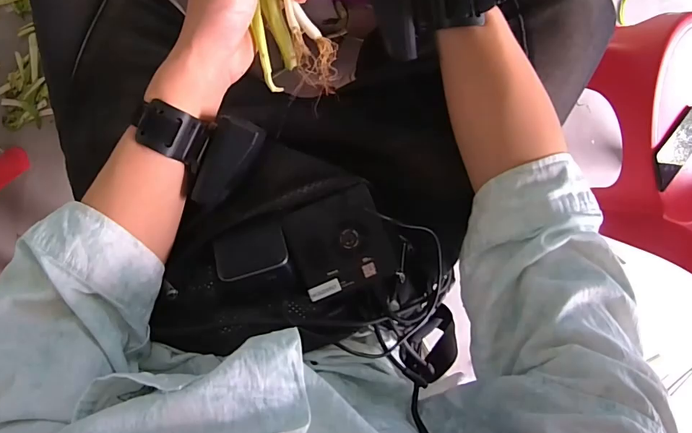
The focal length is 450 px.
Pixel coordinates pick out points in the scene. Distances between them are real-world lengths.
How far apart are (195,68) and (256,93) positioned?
3.31 inches

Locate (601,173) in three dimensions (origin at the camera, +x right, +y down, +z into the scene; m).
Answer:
(0.744, -0.092, 1.120)

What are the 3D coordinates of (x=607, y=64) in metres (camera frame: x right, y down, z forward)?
(0.464, -0.231, 0.636)

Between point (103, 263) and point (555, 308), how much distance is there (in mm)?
311

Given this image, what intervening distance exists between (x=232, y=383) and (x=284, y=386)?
28 millimetres

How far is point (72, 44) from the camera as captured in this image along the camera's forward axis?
0.34 metres

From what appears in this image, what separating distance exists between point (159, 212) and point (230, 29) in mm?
150

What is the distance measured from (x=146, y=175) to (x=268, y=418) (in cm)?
19.4

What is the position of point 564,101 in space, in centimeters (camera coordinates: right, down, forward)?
(21.6, -9.9, 38.2)

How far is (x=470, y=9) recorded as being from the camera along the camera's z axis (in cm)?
28.5

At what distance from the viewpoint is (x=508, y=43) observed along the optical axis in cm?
29.7

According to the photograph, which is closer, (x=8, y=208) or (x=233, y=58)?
(x=233, y=58)

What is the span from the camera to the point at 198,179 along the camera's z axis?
32.7 cm

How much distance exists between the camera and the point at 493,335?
316 mm

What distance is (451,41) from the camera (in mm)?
314

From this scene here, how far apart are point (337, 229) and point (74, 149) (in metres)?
0.26

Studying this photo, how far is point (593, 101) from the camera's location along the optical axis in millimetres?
1020

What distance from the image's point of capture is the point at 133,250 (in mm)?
303

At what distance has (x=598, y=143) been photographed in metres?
1.06
